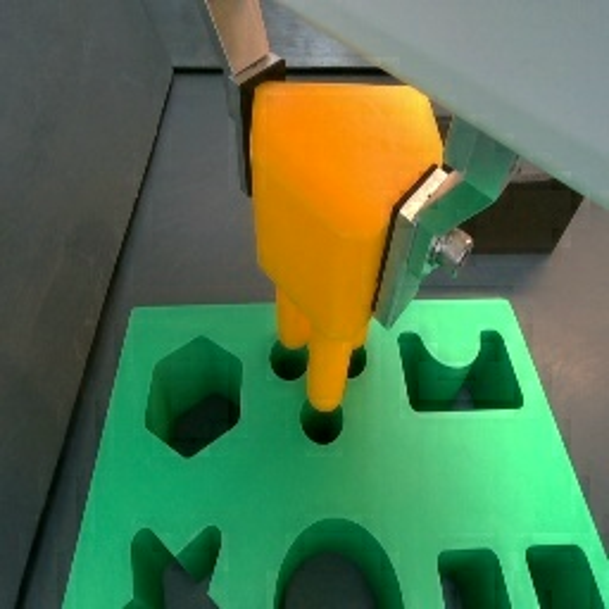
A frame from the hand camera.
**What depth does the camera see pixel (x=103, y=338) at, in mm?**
approximately 270 millimeters

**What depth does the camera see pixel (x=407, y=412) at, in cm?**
approximately 19.2 centimeters

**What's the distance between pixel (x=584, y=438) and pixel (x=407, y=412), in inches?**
approximately 5.5 inches

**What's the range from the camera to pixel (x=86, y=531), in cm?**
approximately 16.3 centimeters

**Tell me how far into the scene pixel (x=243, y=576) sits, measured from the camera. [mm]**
approximately 156 millimeters

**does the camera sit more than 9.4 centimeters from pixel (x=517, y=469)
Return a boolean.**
true

